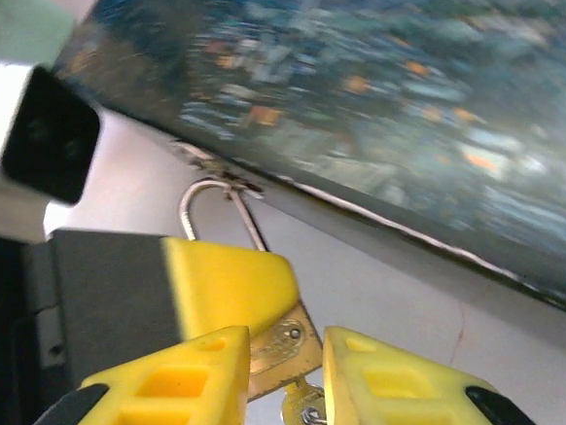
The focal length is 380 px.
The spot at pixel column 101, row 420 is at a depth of 6 cm.
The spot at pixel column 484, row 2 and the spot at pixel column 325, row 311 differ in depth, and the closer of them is the spot at pixel column 484, row 2.
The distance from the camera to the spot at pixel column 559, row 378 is 13 cm.
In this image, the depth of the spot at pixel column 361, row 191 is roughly 9 cm.
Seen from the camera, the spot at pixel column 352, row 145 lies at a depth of 9 cm.
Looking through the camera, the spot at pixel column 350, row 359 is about 7 cm away.
